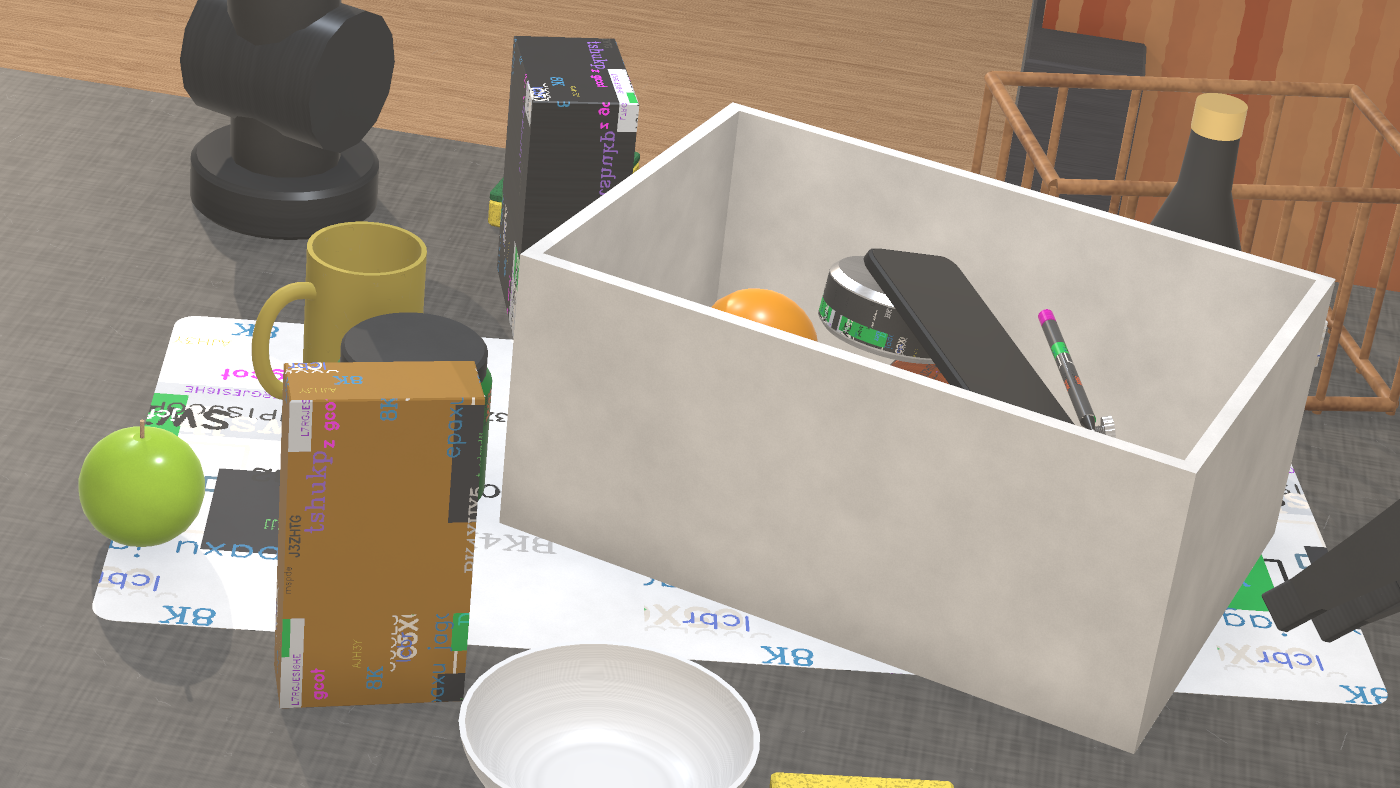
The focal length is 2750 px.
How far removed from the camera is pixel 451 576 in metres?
1.361

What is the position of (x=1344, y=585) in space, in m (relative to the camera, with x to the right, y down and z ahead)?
(0.257, 0.076, 1.095)

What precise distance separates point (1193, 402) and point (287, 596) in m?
0.564

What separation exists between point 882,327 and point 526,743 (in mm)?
328

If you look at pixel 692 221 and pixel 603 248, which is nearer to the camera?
pixel 603 248

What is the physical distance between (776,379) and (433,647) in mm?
225

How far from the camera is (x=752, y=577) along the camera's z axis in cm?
148.7

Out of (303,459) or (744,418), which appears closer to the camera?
(303,459)

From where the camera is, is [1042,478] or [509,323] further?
[509,323]

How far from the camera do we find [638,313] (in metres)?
1.450

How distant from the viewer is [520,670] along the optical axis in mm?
1374

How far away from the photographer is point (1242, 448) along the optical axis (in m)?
1.437

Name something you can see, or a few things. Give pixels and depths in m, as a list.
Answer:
- pen (1067,369): 1.508 m
- phone (959,329): 1.503 m

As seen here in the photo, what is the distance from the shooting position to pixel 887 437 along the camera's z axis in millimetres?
1411

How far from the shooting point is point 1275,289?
1.556 m

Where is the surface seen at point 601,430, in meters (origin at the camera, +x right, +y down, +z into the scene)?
(-0.054, 0.020, 1.493)

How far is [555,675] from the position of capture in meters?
1.385

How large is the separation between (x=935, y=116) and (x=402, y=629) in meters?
2.589
